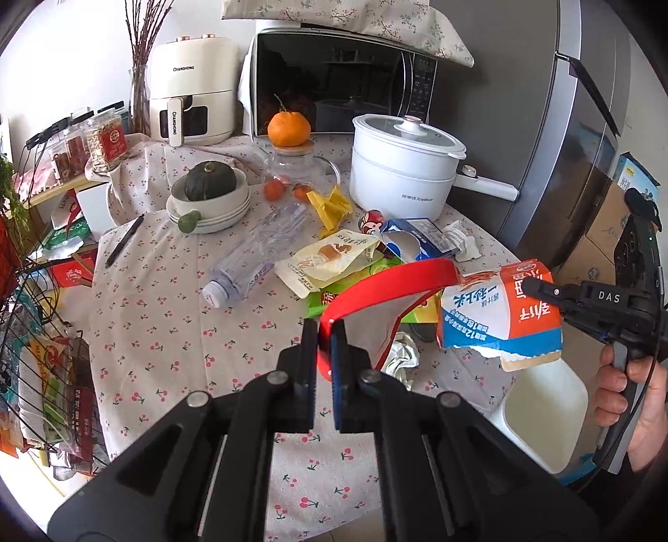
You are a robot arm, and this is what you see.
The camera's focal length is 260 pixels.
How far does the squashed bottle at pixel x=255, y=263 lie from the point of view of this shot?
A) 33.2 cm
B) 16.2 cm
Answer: A
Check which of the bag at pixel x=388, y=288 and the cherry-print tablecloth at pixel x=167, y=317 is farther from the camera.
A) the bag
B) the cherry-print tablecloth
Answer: B
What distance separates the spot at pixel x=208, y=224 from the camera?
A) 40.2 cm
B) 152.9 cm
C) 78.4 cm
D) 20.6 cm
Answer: A
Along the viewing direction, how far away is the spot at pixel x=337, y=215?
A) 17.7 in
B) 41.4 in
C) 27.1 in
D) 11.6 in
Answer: A
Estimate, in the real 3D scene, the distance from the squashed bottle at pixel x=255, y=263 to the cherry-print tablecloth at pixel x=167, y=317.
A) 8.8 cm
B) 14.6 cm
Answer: B
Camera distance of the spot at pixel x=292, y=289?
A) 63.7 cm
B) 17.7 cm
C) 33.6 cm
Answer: C
